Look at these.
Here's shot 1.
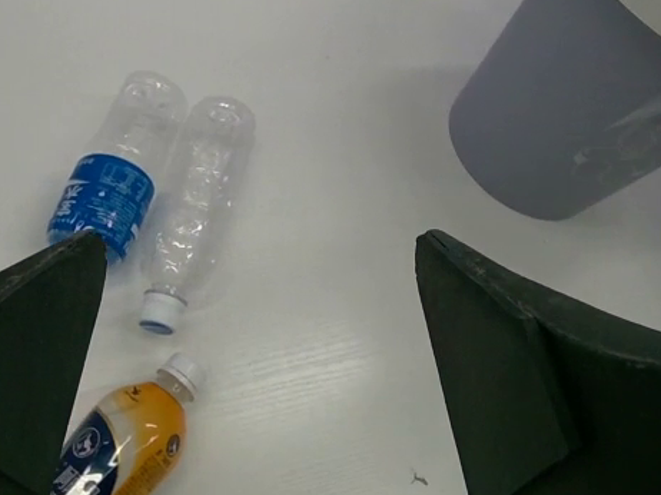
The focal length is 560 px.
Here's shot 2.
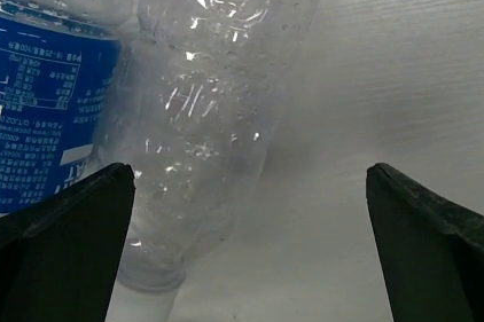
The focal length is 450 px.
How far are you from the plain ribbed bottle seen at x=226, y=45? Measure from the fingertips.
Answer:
7.8 centimetres.
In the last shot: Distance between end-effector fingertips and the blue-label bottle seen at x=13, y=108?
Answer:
8.2 centimetres.
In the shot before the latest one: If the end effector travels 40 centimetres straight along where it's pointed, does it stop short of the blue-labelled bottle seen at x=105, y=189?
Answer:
No.
